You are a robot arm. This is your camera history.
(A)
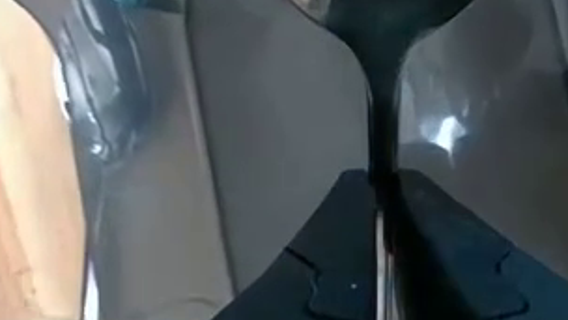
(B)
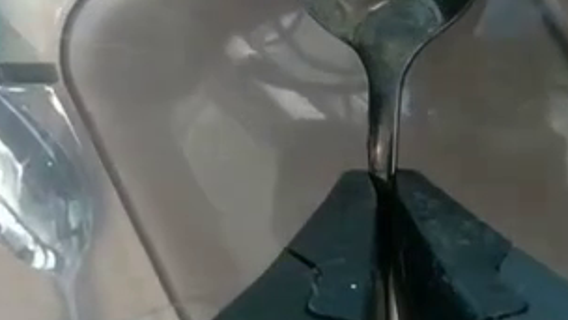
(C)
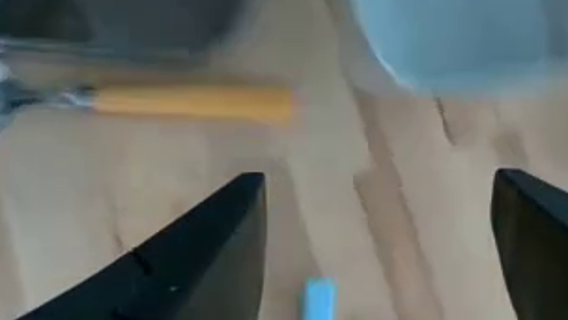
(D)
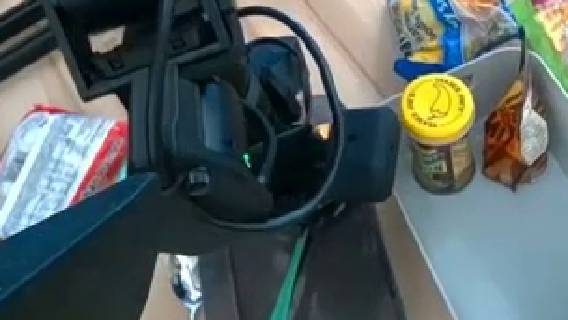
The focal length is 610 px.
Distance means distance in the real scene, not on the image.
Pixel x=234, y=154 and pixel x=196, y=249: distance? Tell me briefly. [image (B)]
Straight line: 28 millimetres.
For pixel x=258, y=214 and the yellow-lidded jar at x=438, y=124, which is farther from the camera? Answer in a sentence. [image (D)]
That's the yellow-lidded jar at x=438, y=124.
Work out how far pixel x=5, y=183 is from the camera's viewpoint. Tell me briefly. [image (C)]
Estimated at 297 millimetres.
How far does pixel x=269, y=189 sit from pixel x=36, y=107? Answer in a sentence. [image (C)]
The distance is about 119 millimetres.
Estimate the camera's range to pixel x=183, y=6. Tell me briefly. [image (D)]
Maybe 282 millimetres.
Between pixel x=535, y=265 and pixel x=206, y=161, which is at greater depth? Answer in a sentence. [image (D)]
That would be pixel x=535, y=265.
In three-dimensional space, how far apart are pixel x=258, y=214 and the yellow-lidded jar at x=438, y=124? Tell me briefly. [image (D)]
Approximately 144 millimetres.
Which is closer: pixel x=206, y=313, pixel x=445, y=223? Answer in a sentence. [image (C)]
Pixel x=206, y=313 is nearer.
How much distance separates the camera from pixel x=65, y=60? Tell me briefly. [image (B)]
About 176 millimetres from the camera.
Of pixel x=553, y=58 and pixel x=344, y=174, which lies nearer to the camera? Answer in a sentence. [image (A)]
Pixel x=344, y=174 is closer to the camera.
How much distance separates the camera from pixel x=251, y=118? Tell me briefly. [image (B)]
About 158 millimetres.
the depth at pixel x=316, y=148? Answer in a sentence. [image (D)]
I'd estimate 387 millimetres.
